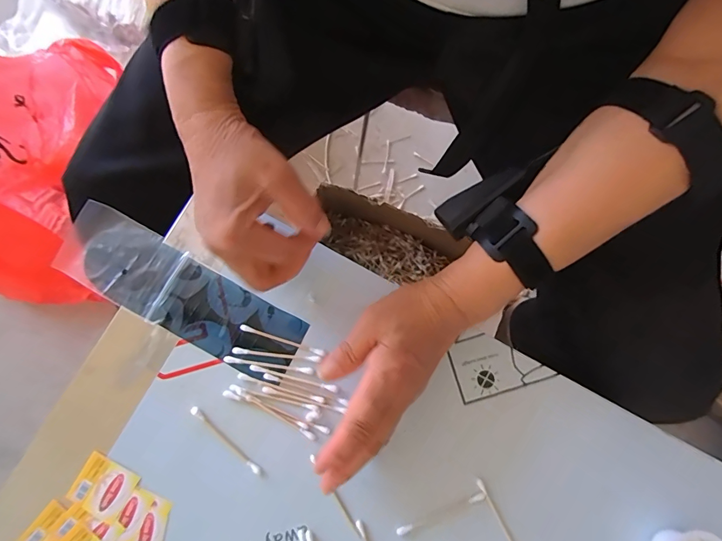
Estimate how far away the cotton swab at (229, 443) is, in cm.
32.7
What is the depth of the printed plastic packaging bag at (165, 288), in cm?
34.5
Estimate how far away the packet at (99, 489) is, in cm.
32.3
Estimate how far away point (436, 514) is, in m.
0.32
